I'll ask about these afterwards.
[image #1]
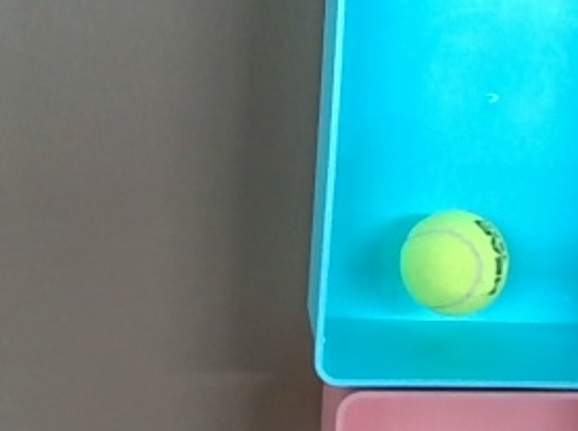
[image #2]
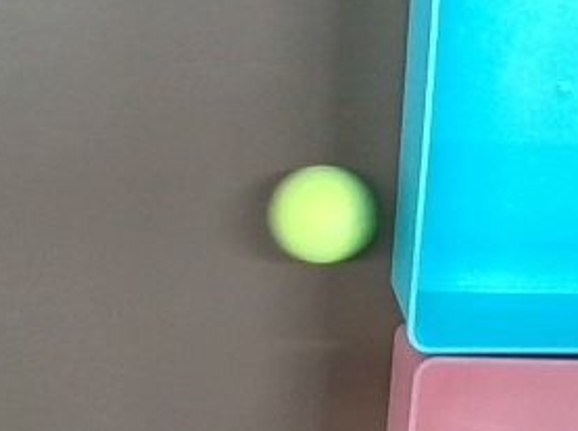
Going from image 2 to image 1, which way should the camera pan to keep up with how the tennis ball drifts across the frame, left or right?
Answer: right
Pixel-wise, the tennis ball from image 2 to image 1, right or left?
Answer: right
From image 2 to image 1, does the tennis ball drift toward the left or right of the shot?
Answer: right
